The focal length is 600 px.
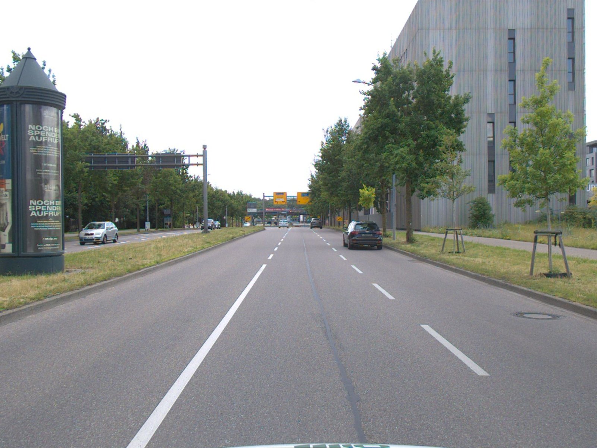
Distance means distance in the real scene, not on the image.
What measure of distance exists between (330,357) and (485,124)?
61.6 m

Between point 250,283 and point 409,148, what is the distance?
64.8 feet

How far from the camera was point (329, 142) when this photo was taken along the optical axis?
72.1m

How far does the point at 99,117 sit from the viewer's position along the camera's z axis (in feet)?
182

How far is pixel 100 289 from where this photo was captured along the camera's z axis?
12.5 meters

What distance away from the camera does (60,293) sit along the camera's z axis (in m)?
11.0

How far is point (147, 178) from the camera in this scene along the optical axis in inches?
2936

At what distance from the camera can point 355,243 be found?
30575 mm

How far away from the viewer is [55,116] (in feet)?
49.8

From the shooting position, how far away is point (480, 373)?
6.04 m

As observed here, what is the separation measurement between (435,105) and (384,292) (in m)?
24.5

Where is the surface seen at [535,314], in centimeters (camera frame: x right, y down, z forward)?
(393, 143, 992)

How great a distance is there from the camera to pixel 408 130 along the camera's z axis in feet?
110

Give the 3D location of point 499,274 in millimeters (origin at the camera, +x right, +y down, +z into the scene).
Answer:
(5161, 1238, 15395)

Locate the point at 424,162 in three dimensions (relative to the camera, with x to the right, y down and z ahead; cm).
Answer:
(682, -318, 3236)

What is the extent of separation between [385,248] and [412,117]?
290 inches

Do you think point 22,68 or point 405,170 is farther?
point 405,170

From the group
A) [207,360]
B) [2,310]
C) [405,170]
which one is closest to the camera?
[207,360]

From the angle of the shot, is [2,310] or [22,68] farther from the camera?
[22,68]

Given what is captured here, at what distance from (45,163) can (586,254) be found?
61.9 ft

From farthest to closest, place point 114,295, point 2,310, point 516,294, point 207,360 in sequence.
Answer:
point 516,294, point 114,295, point 2,310, point 207,360

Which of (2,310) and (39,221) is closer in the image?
(2,310)

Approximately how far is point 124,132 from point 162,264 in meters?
50.2
